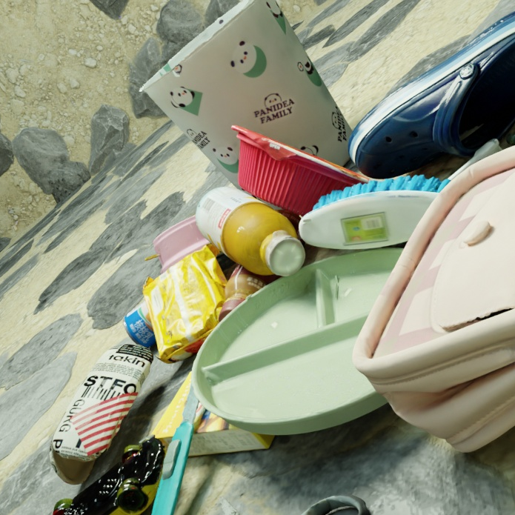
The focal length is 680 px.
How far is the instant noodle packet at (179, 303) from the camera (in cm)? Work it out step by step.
Edge pixels: (149, 319), (226, 279)
Physical span ≈ 10.2 cm
Apparent span = sqrt((226 - 149)^2 + (319 - 279)^2) = 87 px
Distance from the camera = focal length * physical span / apparent span = 680 * 10.2 / 87 = 79.7 cm
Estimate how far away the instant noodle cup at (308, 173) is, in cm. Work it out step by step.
Edge pixels: (231, 127), (369, 181)
Physical span ≈ 16.9 cm
Apparent span = sqrt((369 - 231)^2 + (181 - 127)^2) = 148 px
Distance from the camera = focal length * physical span / apparent span = 680 * 16.9 / 148 = 77.6 cm
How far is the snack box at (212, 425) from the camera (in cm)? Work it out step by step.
Edge pixels: (182, 383), (269, 447)
Physical span ≈ 9.8 cm
Apparent span = sqrt((269 - 182)^2 + (447 - 383)^2) = 108 px
Distance from the camera = focal length * physical span / apparent span = 680 * 9.8 / 108 = 61.7 cm
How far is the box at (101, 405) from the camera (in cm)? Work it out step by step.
Edge pixels: (137, 344), (61, 479)
Physical span ≈ 16.9 cm
Apparent span = sqrt((137 - 61)^2 + (479 - 344)^2) = 155 px
Distance from the camera = focal length * physical span / apparent span = 680 * 16.9 / 155 = 74.1 cm
